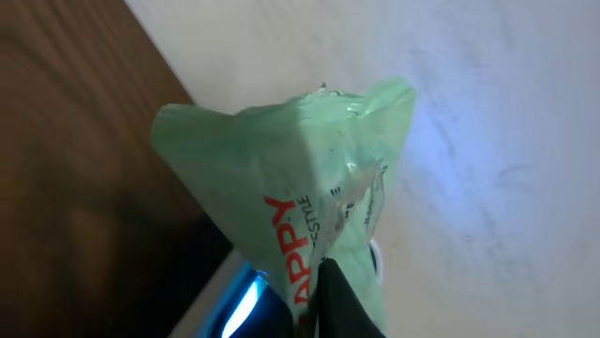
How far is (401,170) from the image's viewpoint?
174mm

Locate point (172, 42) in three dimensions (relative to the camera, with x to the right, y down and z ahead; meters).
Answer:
(-0.079, -0.077, 0.184)

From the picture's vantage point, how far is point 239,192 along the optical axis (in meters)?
0.083

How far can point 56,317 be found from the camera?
0.396 ft

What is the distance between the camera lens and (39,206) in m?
0.126

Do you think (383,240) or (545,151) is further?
(383,240)

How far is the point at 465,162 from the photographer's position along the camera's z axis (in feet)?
0.521

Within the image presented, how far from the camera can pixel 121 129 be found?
0.165 metres

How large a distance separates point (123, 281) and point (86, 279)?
0.051 feet

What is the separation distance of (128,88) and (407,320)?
10.05 inches

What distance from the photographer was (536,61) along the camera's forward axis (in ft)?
0.413

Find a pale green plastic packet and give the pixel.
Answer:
[300, 161]

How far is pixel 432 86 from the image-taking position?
0.475ft

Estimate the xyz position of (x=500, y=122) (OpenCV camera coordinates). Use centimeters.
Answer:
(9.3, -2.2, 14.2)

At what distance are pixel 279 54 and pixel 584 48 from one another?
0.132 m

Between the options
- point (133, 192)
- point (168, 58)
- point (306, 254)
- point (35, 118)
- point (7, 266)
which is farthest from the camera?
point (168, 58)

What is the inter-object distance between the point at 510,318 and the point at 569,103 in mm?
148

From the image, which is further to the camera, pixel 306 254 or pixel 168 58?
pixel 168 58
